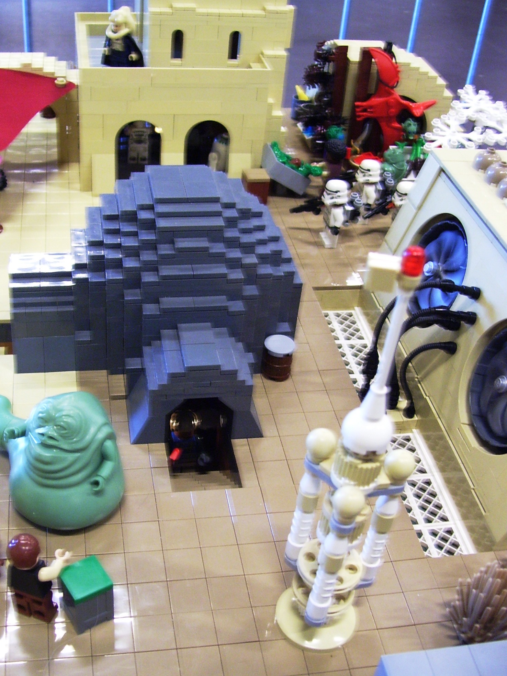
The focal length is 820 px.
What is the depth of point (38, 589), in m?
0.304
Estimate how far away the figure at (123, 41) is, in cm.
56.2
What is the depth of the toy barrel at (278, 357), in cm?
44.6
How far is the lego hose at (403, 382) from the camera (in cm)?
43.8
